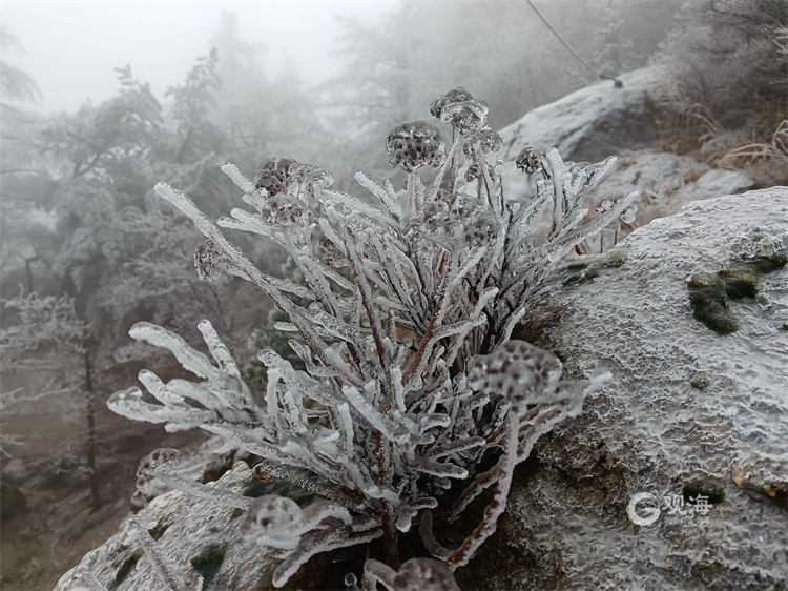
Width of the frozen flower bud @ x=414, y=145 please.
~3.1 cm.
